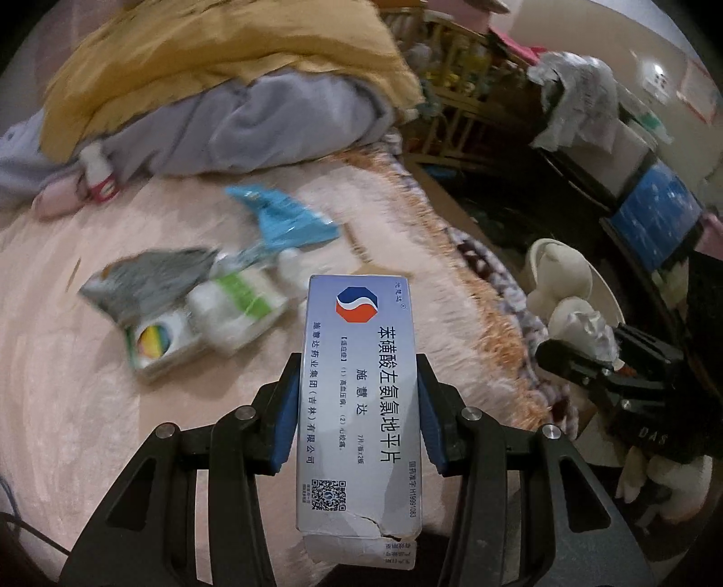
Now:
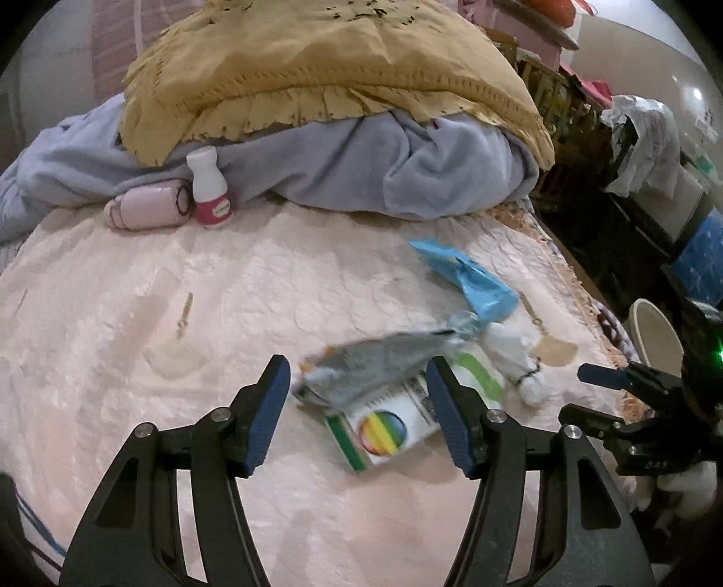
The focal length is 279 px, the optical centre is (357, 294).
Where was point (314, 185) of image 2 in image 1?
[168, 158]
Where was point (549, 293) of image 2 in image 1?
[385, 223]
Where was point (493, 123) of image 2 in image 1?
[323, 70]
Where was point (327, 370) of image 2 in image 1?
[105, 282]
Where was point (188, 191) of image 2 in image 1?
[85, 179]
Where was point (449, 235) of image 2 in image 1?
[282, 181]
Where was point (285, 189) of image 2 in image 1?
[150, 165]
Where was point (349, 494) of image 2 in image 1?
[141, 399]
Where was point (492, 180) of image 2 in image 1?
[317, 122]
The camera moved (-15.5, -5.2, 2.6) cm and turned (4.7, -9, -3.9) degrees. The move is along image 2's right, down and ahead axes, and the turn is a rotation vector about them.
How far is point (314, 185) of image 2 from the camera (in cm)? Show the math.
Match in image 1: (168, 158)
Lens distortion: too large to triangulate
Estimated depth ≈ 32.6 cm
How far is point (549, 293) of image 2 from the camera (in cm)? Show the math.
Match in image 1: (385, 223)
Lens distortion: too large to triangulate
Estimated depth ≈ 29.4 cm
